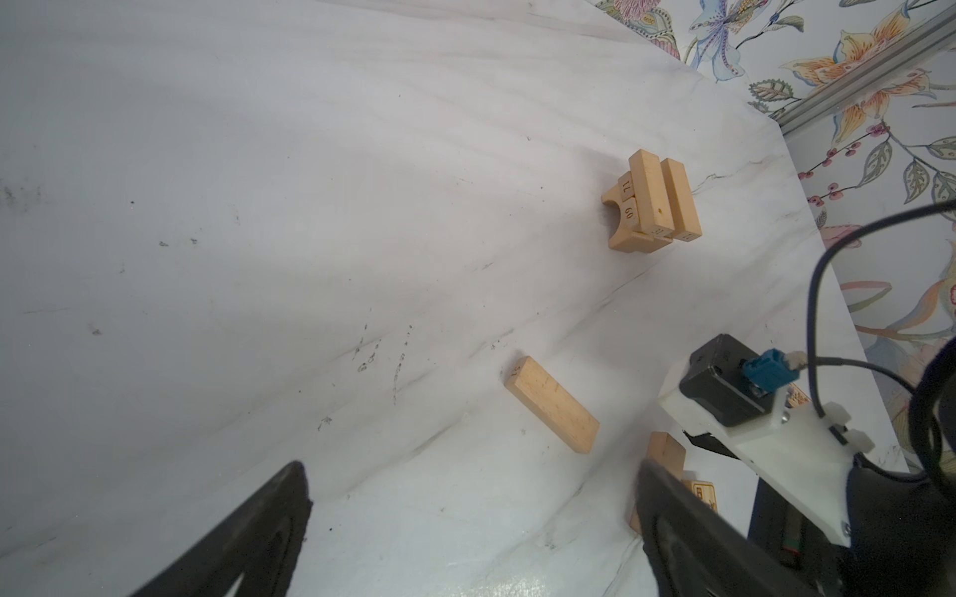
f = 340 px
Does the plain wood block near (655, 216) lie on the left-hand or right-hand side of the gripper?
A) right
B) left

A) right

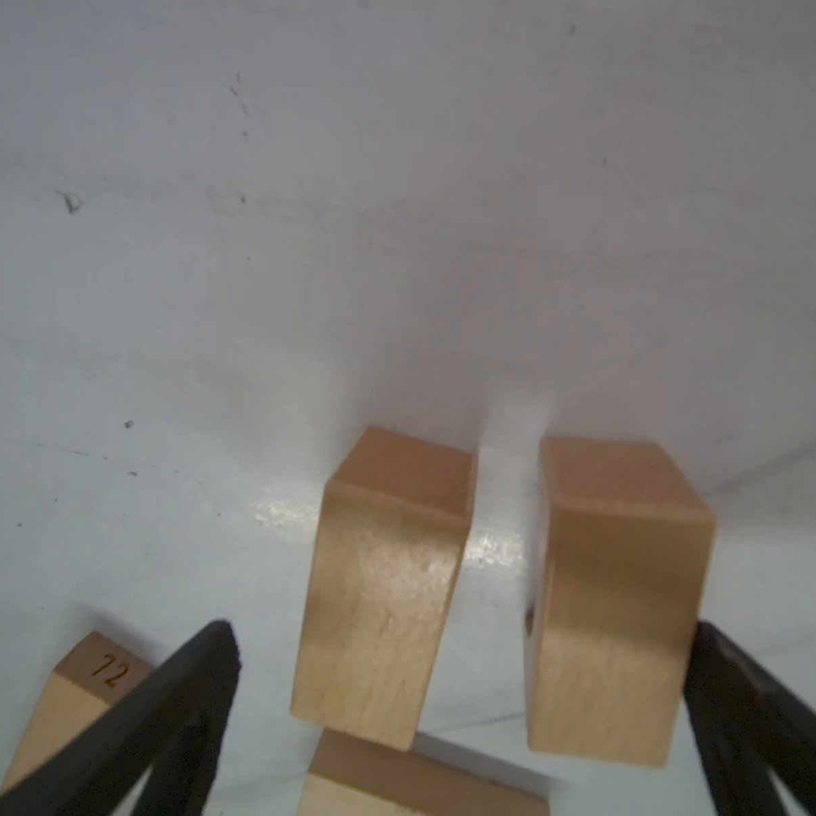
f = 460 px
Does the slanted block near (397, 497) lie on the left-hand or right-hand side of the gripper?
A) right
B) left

B) left

